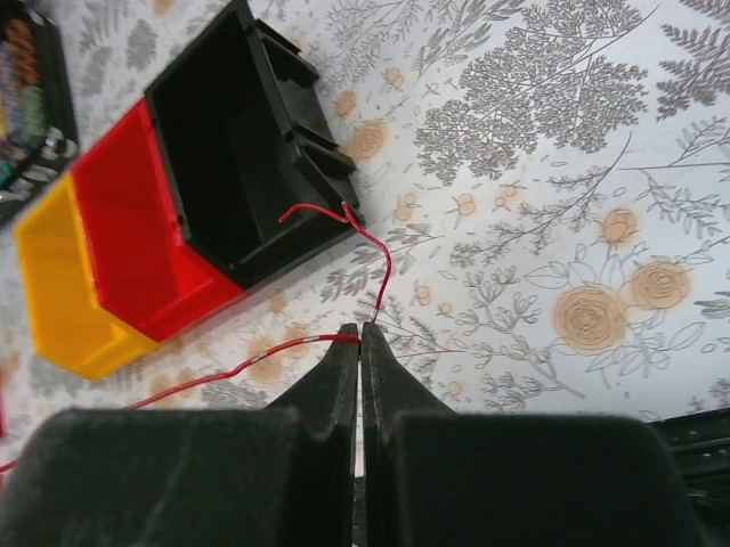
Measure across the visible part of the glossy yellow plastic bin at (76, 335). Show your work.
Physical size ≈ 18.6 cm
Edges: (28, 214), (110, 373)
Size in the image = sqrt((110 - 28)^2 + (373 - 214)^2) = 179 px
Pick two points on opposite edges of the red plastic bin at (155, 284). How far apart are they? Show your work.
Physical size ≈ 18.4 cm
Edges: (93, 146), (186, 326)
Size in the image = sqrt((186 - 93)^2 + (326 - 146)^2) = 203 px
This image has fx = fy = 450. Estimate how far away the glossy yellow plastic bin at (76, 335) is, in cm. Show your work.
Distance = focal length * physical size / size in the image = 450 * 18.6 / 179 = 46.8 cm
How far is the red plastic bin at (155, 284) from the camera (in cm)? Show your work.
Distance = focal length * physical size / size in the image = 450 * 18.4 / 203 = 40.8 cm
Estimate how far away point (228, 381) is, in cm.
41.2
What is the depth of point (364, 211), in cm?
34.6
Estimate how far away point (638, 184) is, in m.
0.256
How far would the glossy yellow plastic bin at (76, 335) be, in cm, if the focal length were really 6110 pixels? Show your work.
Distance = focal length * physical size / size in the image = 6110 * 18.6 / 179 = 634.9 cm
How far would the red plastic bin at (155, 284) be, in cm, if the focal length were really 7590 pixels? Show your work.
Distance = focal length * physical size / size in the image = 7590 * 18.4 / 203 = 688.0 cm
